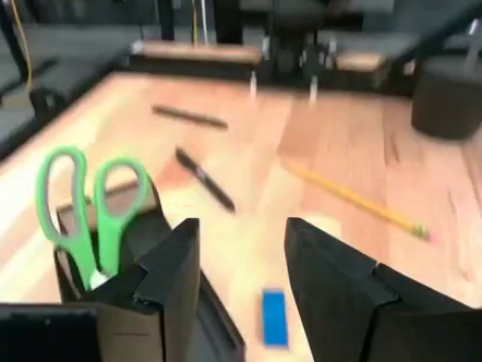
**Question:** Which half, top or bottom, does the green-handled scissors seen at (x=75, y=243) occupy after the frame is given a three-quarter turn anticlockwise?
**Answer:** top

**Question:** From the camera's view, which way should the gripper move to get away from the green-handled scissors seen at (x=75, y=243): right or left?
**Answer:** right

